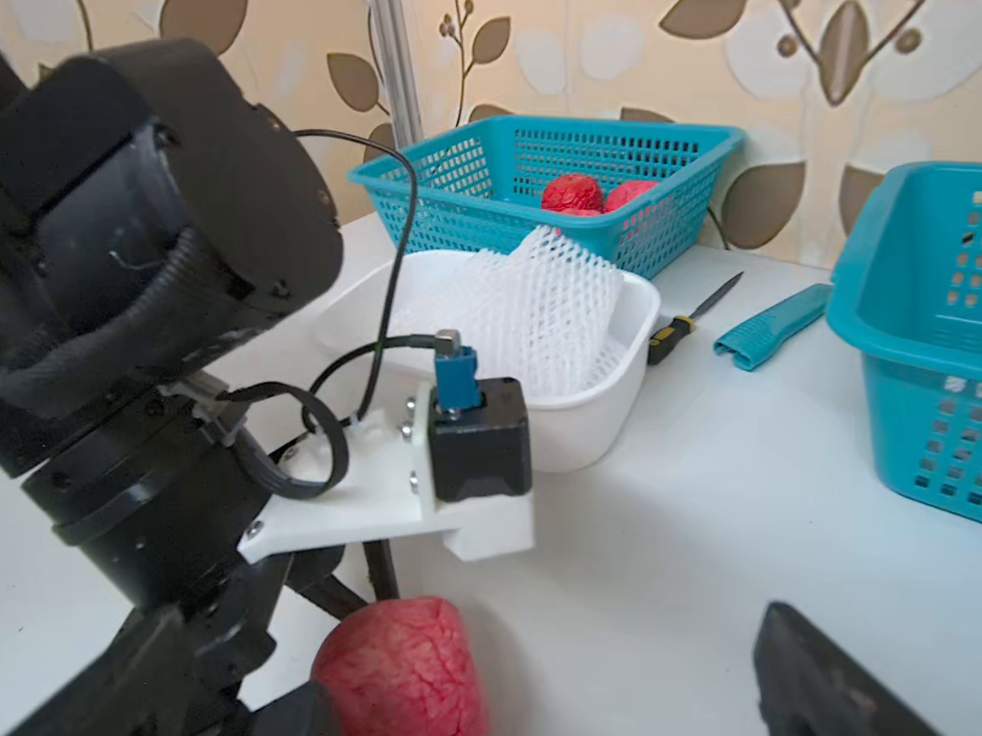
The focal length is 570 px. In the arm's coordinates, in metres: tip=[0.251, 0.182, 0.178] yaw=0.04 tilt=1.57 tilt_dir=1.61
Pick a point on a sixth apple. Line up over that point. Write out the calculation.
Sixth apple: pixel (401, 706)
Where the gripper would land: below the image
Gap right in the image ≈ -0.041 m
Gap up in the image ≈ 0.063 m
Image right, in the arm's axes = (cos(yaw), sin(yaw)) = (cos(0.04), sin(0.04)) = (0.999, 0.040)
Image up, in the arm's axes = (-sin(yaw), cos(yaw)) = (-0.040, 0.999)
Move = gap right × image right + gap up × image up = -0.041 × (0.999, 0.040) + 0.063 × (-0.040, 0.999) = (-0.043, 0.061) m
Target = tip + move = (0.251, 0.182) + (-0.043, 0.061) = (0.208, 0.243) m
Distance to move = √((-0.043)² + 0.061²) = 0.075 m
Lined up already (within 0.02 m)? 0.075 ≥ 0.02, so no
